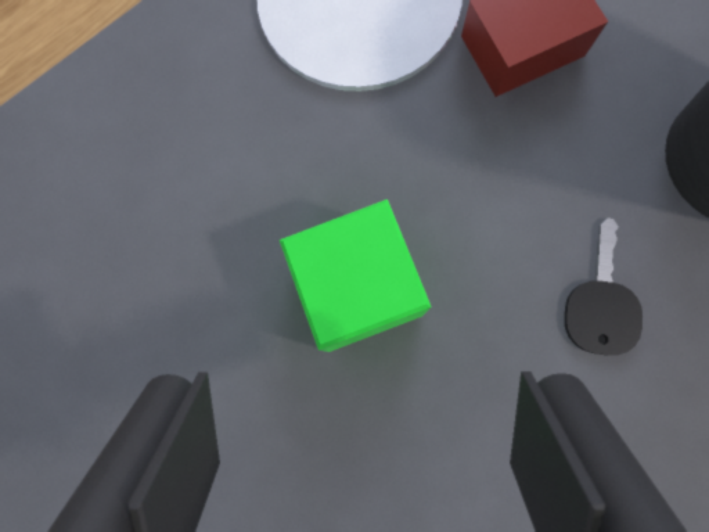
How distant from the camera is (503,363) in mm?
196

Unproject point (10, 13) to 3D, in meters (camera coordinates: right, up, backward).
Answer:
(-0.858, 0.630, -1.272)

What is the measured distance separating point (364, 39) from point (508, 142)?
7.6cm

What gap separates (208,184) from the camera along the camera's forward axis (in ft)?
0.708

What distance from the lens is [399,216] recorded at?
20.9 cm

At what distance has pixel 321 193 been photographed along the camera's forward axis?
21.3 centimetres

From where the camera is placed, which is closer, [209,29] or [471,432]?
[471,432]

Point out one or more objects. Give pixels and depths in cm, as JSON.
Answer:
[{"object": "block", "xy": [355, 276], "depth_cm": 16.6}, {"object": "key", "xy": [604, 305], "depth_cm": 19.5}]

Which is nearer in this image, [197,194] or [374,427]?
[374,427]

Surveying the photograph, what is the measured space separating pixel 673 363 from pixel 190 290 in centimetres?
19.0

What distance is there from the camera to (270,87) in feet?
0.730

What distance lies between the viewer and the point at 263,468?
19.4 centimetres

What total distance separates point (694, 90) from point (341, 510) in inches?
8.69

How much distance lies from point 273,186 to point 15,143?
117 mm

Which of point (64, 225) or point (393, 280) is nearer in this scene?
point (393, 280)

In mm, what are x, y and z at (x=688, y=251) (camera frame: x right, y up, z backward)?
(131, 6, -201)

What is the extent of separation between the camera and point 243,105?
22.2cm

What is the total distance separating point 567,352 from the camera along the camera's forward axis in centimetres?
19.6
